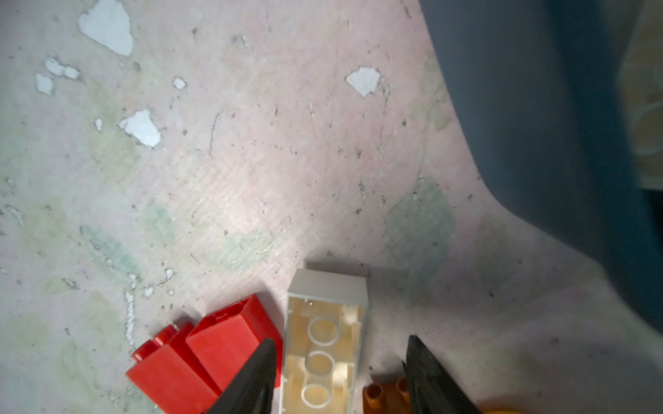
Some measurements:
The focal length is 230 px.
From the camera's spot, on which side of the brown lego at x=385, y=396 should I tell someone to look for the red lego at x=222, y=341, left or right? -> left
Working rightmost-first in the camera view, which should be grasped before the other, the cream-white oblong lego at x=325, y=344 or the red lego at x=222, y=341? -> the cream-white oblong lego
